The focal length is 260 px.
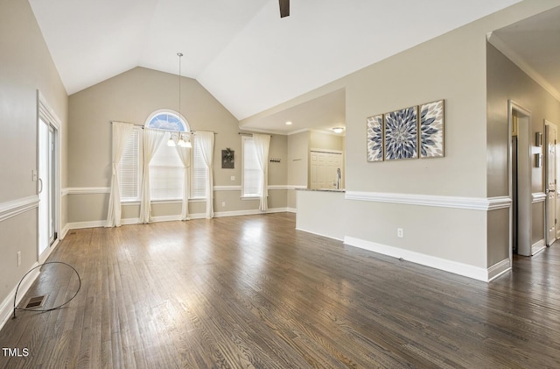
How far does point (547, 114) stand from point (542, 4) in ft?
8.88

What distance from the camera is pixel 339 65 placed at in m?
4.38

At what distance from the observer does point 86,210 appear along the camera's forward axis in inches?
239

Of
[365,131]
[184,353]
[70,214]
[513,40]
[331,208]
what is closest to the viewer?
[184,353]

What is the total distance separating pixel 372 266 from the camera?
11.1 feet

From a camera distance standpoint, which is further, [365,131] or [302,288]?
[365,131]

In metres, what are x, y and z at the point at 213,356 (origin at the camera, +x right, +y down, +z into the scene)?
(-0.41, 1.08, 1.66)

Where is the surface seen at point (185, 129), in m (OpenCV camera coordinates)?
(-2.63, -1.53, 7.31)

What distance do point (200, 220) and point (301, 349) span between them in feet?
19.5

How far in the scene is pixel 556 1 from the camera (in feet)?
7.92

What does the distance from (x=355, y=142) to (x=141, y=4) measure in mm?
3734

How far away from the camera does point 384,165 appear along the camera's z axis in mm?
3906

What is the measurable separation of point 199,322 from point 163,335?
0.90ft

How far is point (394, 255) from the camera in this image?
3.77m

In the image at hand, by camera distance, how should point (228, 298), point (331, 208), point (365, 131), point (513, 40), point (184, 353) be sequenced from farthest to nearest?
point (331, 208)
point (365, 131)
point (513, 40)
point (228, 298)
point (184, 353)

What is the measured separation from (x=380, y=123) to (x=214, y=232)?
3.80m

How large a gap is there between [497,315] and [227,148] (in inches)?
278

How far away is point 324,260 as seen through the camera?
3619 millimetres

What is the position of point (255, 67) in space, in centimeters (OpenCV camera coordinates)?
(-52, -249, 566)

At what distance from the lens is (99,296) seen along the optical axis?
99.4 inches

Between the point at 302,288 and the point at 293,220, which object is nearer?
the point at 302,288

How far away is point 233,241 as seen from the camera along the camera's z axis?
4746 millimetres
